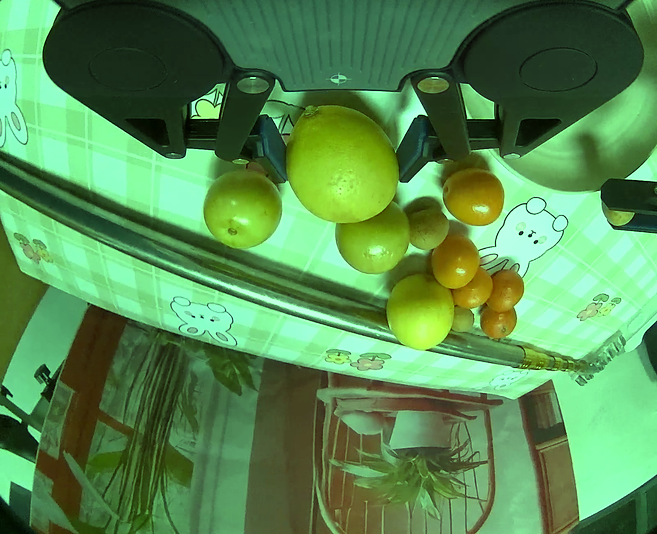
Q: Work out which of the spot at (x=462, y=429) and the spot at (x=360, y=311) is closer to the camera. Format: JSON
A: {"estimate": "spot at (x=360, y=311)"}
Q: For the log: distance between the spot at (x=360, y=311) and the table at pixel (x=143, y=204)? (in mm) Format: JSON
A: {"estimate_mm": 208}
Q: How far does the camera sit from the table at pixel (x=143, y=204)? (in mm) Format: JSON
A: {"estimate_mm": 209}
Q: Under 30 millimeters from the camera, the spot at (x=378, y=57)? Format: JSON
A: {"estimate": false}
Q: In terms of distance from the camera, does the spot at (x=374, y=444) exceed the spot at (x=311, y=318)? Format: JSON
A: {"estimate": true}
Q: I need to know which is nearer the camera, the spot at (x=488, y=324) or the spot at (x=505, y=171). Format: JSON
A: {"estimate": "spot at (x=505, y=171)"}
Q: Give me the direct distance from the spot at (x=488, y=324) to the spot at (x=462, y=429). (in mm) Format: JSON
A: {"estimate_mm": 490}
